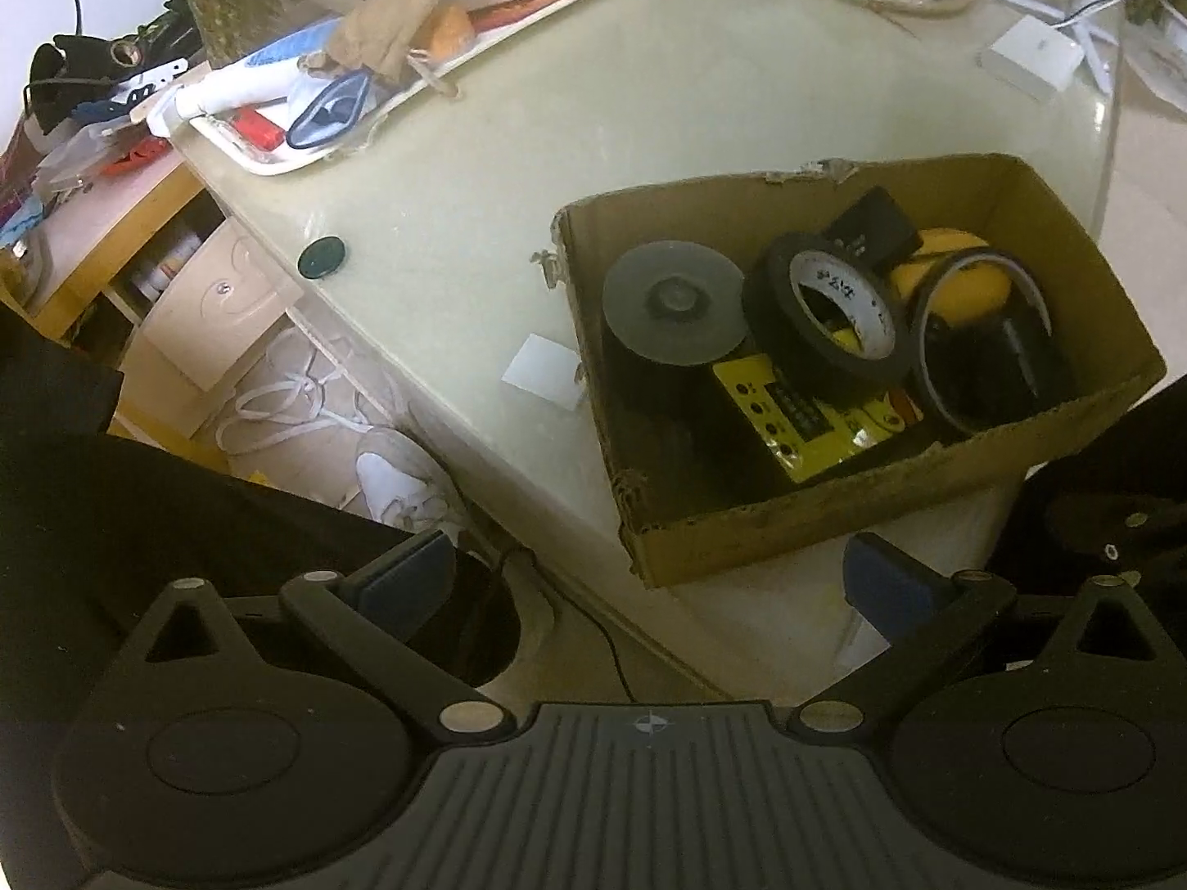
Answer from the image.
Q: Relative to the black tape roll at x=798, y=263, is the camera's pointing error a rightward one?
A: no
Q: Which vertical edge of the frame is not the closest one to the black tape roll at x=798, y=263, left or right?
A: left
